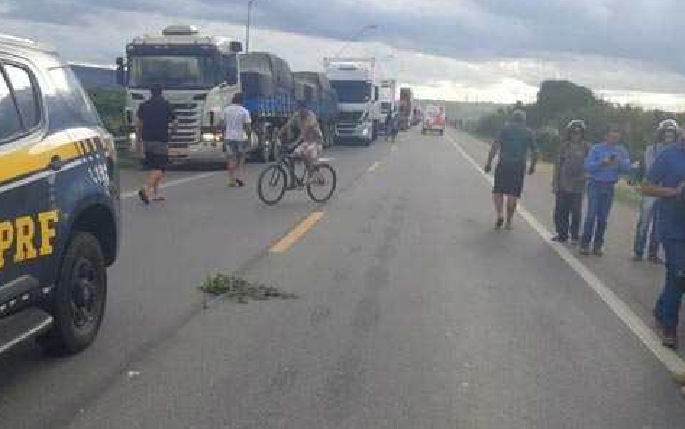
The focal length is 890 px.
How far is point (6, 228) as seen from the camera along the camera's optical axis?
4.78 metres

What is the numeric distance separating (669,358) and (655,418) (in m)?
1.38

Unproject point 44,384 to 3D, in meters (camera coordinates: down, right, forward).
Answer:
(1.01, -1.77, 5.24)

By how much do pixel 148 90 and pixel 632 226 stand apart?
11.3 m

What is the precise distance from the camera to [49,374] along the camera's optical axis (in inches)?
214

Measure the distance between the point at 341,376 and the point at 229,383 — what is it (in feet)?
2.35

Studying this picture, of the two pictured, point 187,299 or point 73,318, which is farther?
point 187,299

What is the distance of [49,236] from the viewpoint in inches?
209

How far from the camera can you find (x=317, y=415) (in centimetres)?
492

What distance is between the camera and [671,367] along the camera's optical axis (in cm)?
627

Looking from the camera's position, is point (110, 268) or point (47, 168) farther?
point (110, 268)

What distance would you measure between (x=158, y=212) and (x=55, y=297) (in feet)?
25.9

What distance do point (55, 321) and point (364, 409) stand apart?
202 cm

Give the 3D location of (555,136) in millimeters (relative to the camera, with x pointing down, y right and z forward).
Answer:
(-3979, 10900, 45991)

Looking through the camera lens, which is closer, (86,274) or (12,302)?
(12,302)

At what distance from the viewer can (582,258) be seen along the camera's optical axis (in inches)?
433

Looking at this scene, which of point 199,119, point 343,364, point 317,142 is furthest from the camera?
point 199,119

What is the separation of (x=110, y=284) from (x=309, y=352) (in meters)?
2.72

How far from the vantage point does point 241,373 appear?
562 centimetres

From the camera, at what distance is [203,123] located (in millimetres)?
20915

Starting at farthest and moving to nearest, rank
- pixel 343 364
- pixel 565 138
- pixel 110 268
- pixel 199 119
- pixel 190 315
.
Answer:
1. pixel 199 119
2. pixel 565 138
3. pixel 110 268
4. pixel 190 315
5. pixel 343 364

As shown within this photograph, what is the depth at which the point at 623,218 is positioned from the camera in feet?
54.3

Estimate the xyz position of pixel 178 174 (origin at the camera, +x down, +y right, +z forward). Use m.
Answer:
(-0.93, -3.83, 20.74)
